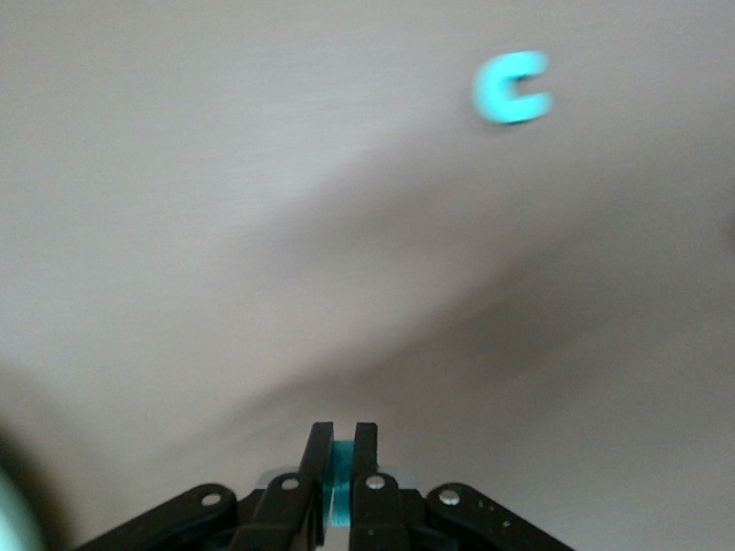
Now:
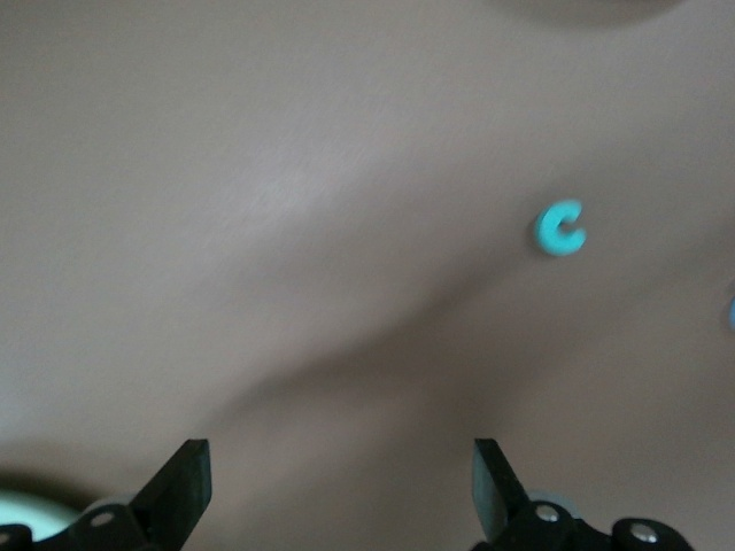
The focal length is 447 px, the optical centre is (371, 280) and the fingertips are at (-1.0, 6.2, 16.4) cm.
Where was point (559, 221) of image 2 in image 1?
[504, 75]
